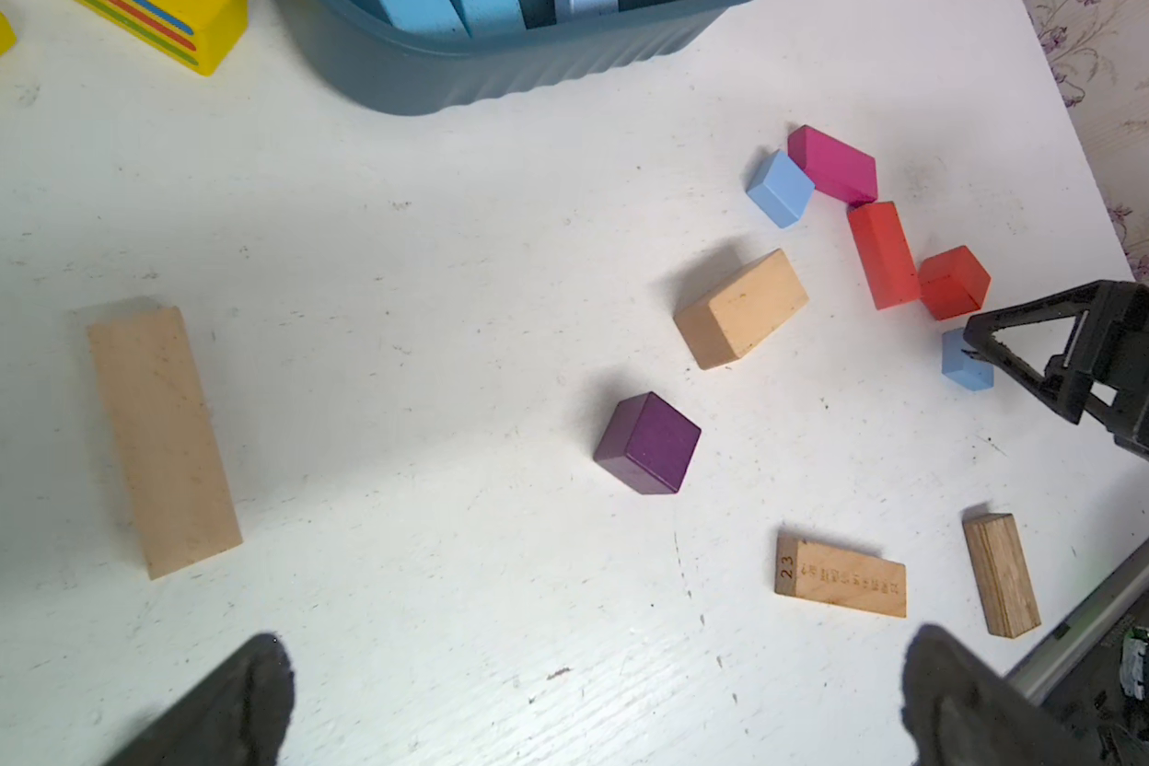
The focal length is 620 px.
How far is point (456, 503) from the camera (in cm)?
23.9
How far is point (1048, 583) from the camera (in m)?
0.396
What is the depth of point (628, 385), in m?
0.287
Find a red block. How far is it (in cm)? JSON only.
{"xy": [878, 232], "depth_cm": 37.9}
